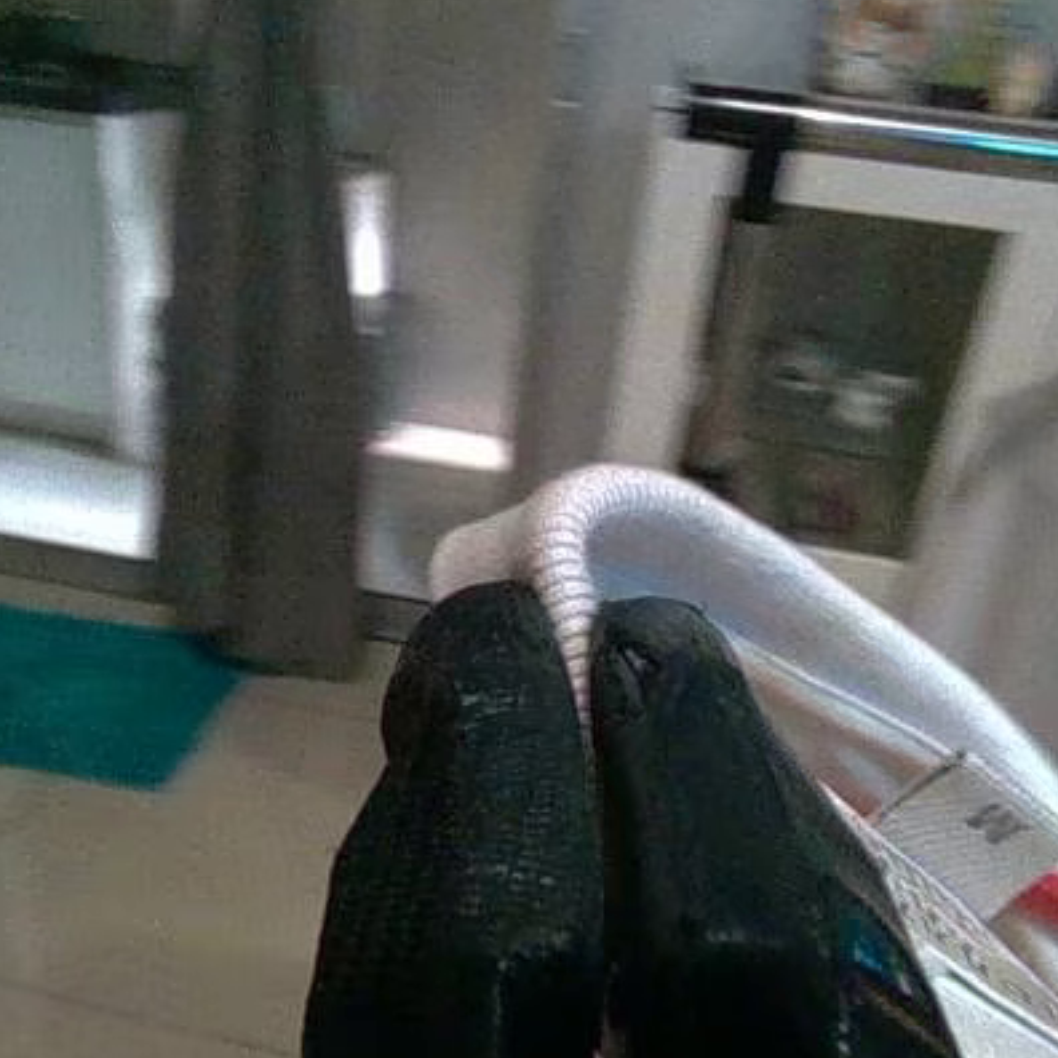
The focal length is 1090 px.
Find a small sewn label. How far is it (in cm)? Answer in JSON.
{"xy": [965, 824], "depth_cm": 13.2}
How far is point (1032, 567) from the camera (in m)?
0.610
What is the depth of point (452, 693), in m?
0.072
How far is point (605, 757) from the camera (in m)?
0.075
